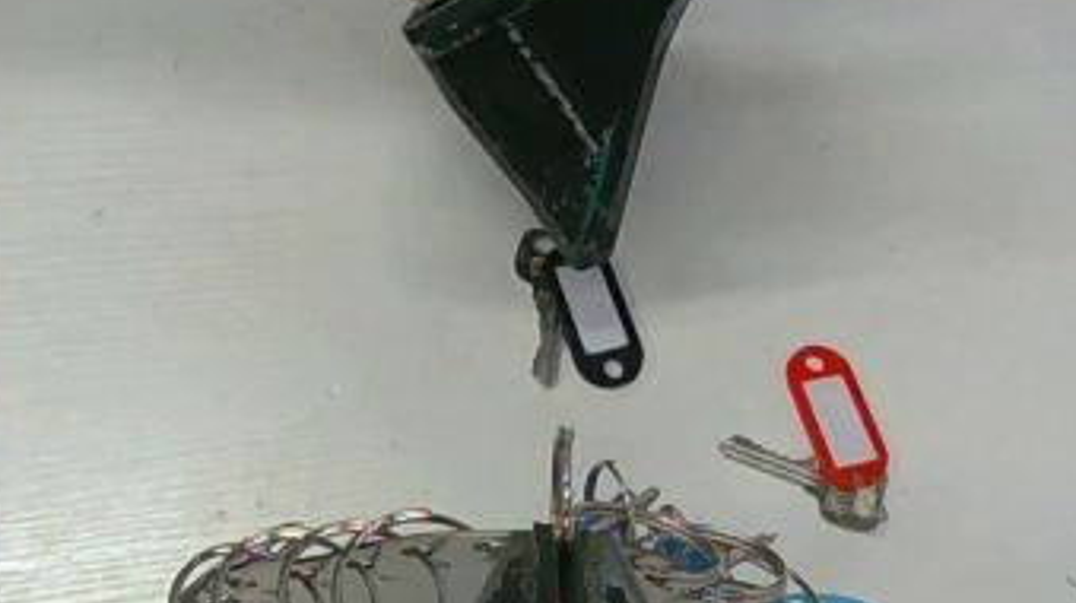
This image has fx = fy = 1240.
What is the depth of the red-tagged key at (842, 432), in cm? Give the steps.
Real span ≈ 4.8 cm
Edge pixels: (811, 345), (862, 486)
Span in the image = √((862 - 811)² + (486 - 345)²) = 150 px
Depth = focal length × real span / span in the image = 1240 × 4.8 / 150 = 39.7 cm
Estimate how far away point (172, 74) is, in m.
0.381
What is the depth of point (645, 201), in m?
0.398
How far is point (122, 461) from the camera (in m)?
0.332
